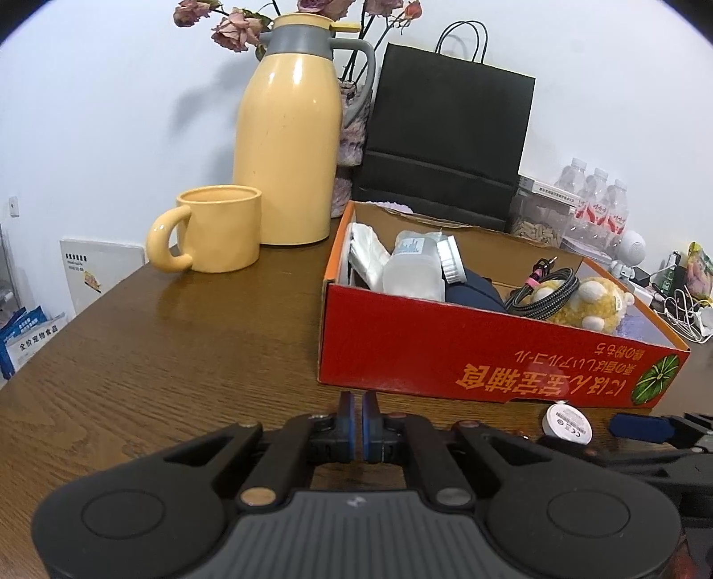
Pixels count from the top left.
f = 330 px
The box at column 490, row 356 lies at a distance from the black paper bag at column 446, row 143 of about 41.7 cm.
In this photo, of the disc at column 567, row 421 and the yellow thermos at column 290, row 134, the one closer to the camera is the disc.
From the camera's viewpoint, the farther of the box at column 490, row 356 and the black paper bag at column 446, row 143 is the black paper bag.
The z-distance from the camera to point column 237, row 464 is 7.5 cm.
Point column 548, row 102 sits 46.8 cm from the camera.
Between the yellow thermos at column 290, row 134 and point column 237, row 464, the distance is 36.4 cm.
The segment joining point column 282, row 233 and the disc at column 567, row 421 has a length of 35.8 cm.
